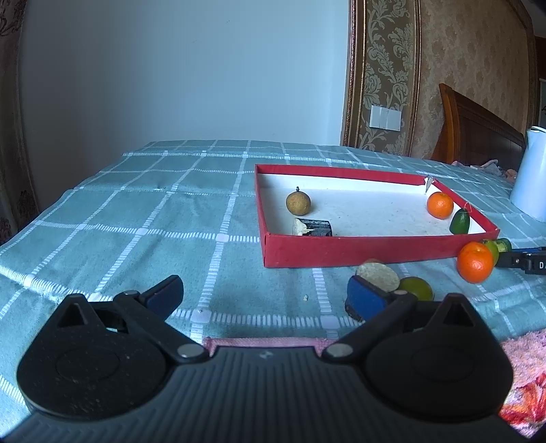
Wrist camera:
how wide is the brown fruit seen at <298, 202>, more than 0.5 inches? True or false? True
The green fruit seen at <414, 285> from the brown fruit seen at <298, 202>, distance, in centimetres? About 16.3 centimetres
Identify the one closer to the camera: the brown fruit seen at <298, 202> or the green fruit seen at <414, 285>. The green fruit
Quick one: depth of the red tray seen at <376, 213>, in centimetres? About 31.9 centimetres
